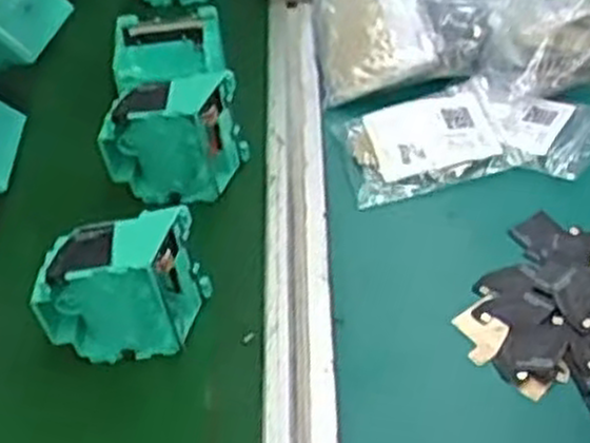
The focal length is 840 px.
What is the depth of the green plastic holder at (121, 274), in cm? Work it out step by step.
Opposite edges: (33, 287), (212, 287)
Physical size ≈ 9.5 cm
Size in pixels = 212 - 33 = 179 px
Depth = focal length · physical size / size in pixels = 840 · 9.5 / 179 = 44.6 cm
